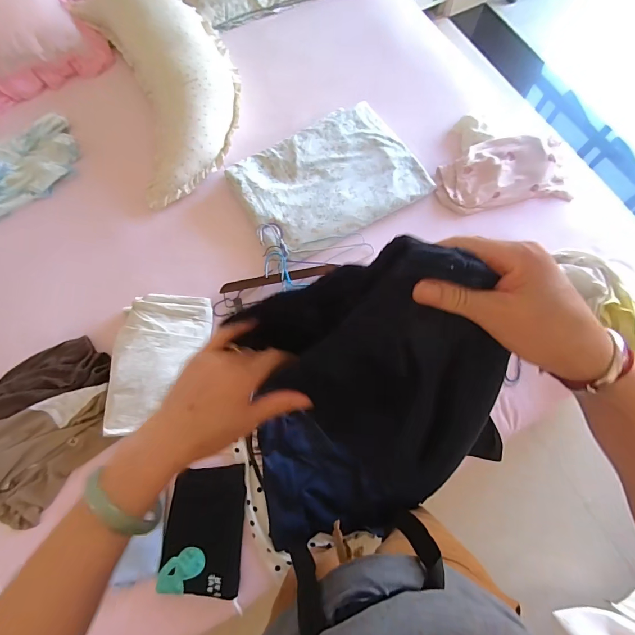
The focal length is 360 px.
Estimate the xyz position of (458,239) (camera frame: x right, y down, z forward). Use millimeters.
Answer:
(93, -52, 240)

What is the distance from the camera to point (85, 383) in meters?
0.858

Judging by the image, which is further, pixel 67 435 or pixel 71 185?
pixel 71 185

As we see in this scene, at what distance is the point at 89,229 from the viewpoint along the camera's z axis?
1053 millimetres

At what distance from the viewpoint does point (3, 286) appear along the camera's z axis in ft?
3.221

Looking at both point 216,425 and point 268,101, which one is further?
point 268,101

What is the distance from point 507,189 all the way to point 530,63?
5.455 feet

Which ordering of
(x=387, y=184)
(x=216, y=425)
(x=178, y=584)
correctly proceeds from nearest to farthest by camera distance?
(x=216, y=425) < (x=178, y=584) < (x=387, y=184)

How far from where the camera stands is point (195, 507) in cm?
80.1

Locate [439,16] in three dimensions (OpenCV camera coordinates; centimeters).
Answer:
(61.8, -152.1, 184.1)

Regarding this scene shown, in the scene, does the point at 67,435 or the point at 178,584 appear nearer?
the point at 178,584

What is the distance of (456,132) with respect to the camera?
3.608 feet

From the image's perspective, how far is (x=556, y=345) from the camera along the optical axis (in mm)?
217

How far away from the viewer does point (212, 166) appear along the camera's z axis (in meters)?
1.033

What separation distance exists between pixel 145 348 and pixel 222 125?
64.6 cm

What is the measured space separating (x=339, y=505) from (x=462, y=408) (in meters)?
0.570

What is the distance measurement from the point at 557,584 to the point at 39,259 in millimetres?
1724

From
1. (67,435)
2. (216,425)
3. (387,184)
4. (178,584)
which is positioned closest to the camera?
(216,425)

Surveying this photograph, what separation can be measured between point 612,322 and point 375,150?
73.8cm

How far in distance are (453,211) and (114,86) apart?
1.096 m

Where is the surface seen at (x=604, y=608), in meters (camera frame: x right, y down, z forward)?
(0.814, 0.824, 1.031)

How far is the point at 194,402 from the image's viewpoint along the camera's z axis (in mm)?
300

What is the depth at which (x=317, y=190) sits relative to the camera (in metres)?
1.007
